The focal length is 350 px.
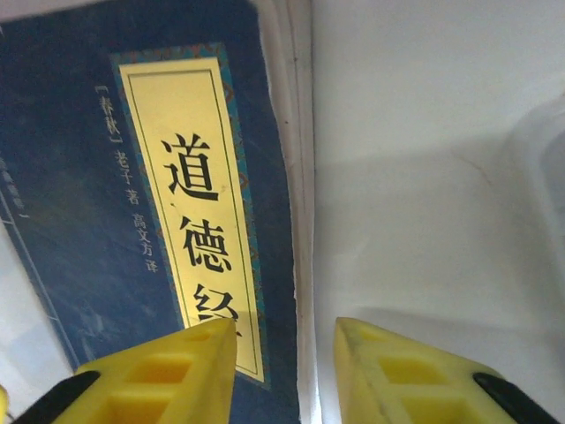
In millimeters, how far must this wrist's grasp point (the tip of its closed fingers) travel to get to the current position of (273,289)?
13

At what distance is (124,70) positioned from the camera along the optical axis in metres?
0.085

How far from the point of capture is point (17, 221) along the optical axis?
0.458 feet

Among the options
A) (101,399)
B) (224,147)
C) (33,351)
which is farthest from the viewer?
(33,351)

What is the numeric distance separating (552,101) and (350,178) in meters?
0.040

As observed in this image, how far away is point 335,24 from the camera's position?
0.231 feet

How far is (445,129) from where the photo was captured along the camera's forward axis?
2.79 inches

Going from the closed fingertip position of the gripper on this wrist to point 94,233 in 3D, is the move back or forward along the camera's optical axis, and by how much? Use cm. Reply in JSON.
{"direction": "forward", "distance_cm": 2.8}

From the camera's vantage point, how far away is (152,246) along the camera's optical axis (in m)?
0.111

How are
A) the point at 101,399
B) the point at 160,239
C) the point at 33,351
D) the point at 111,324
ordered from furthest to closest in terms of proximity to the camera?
the point at 33,351
the point at 111,324
the point at 160,239
the point at 101,399

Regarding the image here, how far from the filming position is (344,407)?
0.080m

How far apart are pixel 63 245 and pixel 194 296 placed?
62 mm

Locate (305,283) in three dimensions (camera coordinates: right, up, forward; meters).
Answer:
(0.007, -0.020, 0.095)

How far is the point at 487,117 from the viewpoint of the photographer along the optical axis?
0.221 feet

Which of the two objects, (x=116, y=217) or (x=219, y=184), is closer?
(x=219, y=184)

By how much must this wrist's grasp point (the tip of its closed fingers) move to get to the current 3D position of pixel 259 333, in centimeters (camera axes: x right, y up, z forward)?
(-0.8, -0.4, 1.4)

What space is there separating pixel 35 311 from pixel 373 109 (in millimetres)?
185

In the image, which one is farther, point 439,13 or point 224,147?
point 224,147

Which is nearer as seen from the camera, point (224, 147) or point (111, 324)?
point (224, 147)

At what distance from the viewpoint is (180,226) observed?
101 millimetres

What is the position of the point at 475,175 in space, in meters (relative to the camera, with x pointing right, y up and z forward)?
(0.041, 0.008, 0.072)

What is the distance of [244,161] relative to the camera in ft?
0.274

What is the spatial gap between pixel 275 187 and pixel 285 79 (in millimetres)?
25

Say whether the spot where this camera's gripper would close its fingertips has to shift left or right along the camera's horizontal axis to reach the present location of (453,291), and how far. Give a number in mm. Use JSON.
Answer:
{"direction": "right", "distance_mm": 41}

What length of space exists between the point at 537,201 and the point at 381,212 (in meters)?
0.031

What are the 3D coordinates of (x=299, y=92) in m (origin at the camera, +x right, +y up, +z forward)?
(0.004, 0.026, 0.075)

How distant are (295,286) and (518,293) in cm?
5.3
